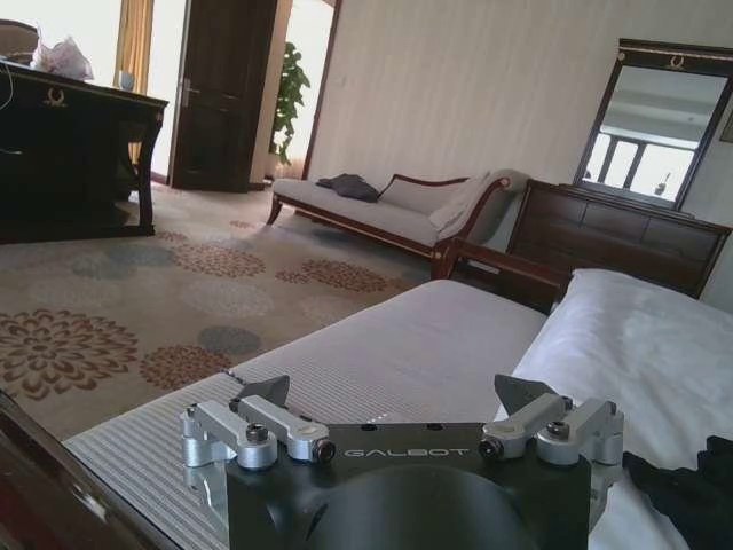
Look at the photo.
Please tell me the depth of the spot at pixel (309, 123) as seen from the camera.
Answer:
4479mm.
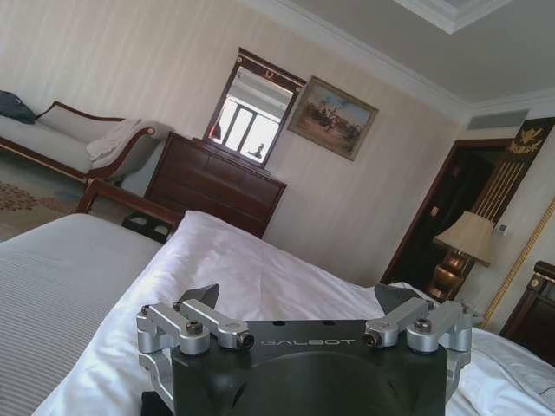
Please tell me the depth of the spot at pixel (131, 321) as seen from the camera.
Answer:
708mm.
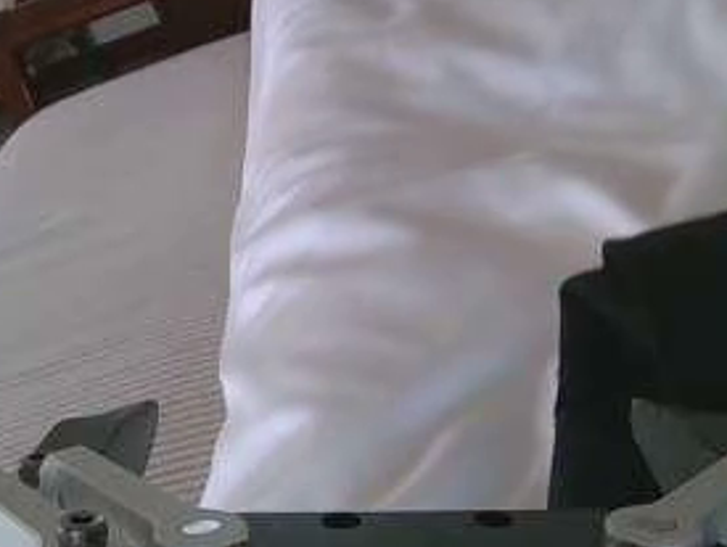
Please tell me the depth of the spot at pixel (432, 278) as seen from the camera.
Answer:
371mm.
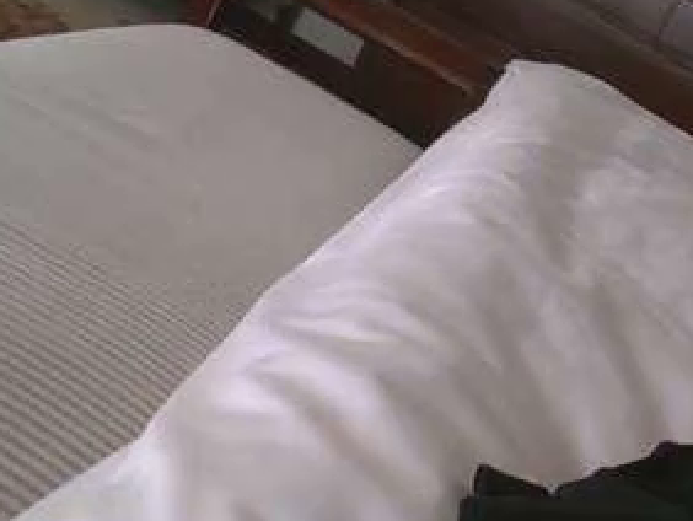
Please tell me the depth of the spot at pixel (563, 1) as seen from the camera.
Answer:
2830mm.
